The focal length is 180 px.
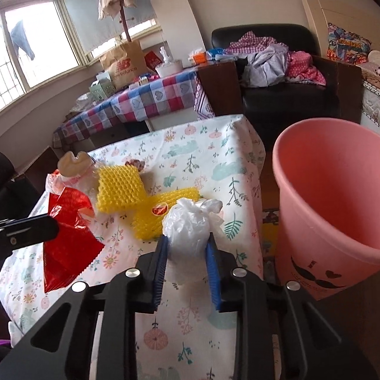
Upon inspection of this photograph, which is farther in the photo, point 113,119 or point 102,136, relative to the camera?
point 102,136

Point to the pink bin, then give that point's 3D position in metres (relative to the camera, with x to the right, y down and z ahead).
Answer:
[340, 187], at (0.267, -0.006, 0.237)

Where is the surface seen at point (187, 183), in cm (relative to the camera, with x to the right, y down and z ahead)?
(-0.4, -0.9, 24.4)

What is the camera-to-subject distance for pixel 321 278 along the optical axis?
0.14 metres

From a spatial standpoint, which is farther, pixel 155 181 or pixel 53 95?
pixel 53 95

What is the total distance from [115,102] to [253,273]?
3.743ft

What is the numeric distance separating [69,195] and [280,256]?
0.28 meters

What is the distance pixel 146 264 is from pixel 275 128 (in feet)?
3.08

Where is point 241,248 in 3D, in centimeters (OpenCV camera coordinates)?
(4.4, 5.0, 14.6)

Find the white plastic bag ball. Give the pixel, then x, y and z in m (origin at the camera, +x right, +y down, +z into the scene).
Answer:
[189, 226], at (0.000, 0.023, 0.113)

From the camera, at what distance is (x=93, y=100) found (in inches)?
47.94

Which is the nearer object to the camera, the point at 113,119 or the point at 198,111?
the point at 198,111

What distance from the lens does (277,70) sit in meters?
0.71

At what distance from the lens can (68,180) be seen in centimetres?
20.5

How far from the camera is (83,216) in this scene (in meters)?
0.13

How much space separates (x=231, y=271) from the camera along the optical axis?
0.265 ft

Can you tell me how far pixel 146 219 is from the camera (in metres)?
0.19

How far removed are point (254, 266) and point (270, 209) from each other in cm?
30.6

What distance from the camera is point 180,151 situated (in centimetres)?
30.6
